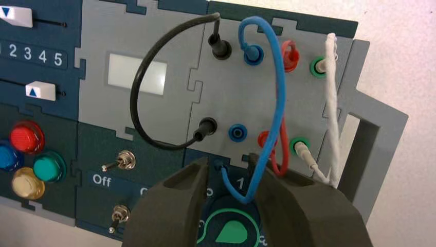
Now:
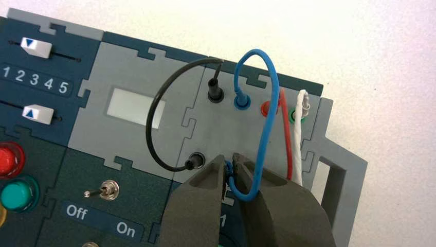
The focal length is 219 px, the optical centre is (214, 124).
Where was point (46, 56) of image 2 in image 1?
[30, 25]
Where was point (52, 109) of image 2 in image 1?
[53, 85]
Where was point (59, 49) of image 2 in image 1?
[41, 14]
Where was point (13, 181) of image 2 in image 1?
[39, 157]
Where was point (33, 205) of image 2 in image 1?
[63, 175]
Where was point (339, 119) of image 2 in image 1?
[376, 58]
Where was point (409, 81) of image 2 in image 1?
out of view
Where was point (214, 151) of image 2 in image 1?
[225, 115]
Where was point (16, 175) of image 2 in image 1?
[41, 151]
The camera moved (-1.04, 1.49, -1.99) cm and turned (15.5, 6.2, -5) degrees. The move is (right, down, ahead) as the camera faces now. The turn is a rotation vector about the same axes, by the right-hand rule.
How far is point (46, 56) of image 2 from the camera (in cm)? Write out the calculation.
In image 1: (30, 25)
Lens distortion: small
Without the rotation = (30, 25) rotated by (-15.5, -6.2, 5) degrees = (13, 68)
Parallax in x = 13 - 46 = -33 px
Pixels from centre = 13 - 214 = -201 px
Depth = (focal length * move right - pixels from centre * move ahead) / parallax = (219 * (-1.04) - (-201) * (-1.99)) / (-33) = (-227.76 - 399.99) / (-33) = -627.75 / (-33) = 19.0 cm
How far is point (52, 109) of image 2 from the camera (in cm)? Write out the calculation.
In image 1: (53, 85)
Lens distortion: small
Without the rotation = (53, 85) rotated by (-15.5, -6.2, 5) degrees = (19, 128)
Parallax in x = 19 - 52 = -33 px
Pixels from centre = 19 - 214 = -195 px
Depth = (focal length * move right - pixels from centre * move ahead) / parallax = (219 * (-1.04) - (-195) * (-1.99)) / (-33) = (-227.76 - 388.05) / (-33) = -615.81 / (-33) = 18.7 cm
